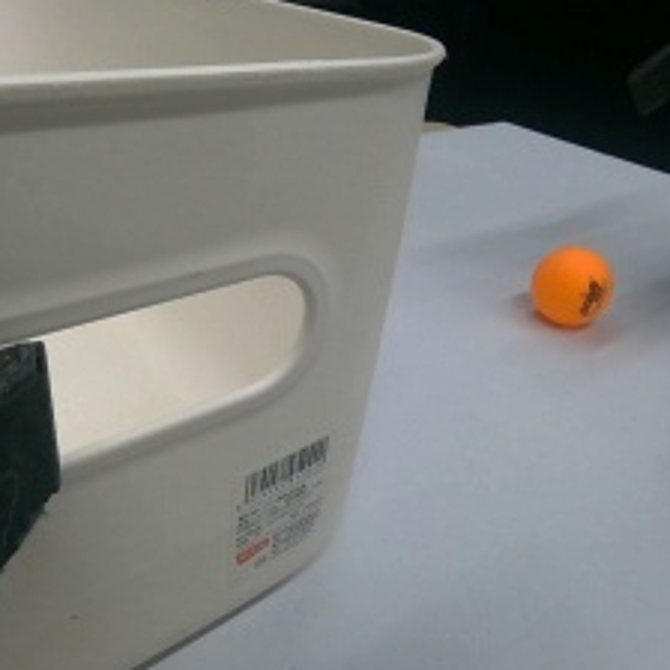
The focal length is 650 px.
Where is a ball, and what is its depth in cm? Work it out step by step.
Pixel: (572, 285)
Edges: (530, 287), (611, 287)
Apparent span = 611 − 530 = 81 px
True span ≈ 3.9 cm
Distance from the camera = focal length × true span / apparent span = 650 × 3.9 / 81 = 31.3 cm
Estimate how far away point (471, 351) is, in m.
0.315
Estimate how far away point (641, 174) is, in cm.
61.0
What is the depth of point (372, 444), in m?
0.250
